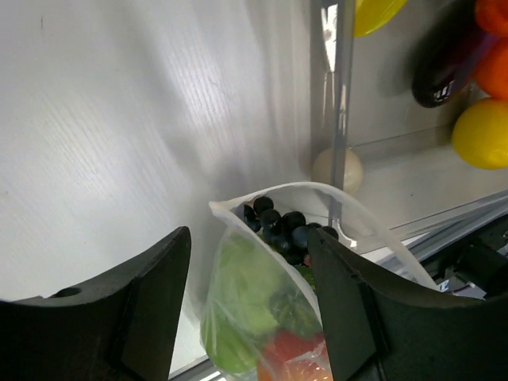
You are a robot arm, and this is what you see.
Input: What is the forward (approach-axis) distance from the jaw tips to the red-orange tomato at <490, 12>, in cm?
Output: About 19.4 cm along the axis.
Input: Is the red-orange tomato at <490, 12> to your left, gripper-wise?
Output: nope
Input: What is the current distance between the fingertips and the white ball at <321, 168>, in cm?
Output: About 16.7 cm straight-line.
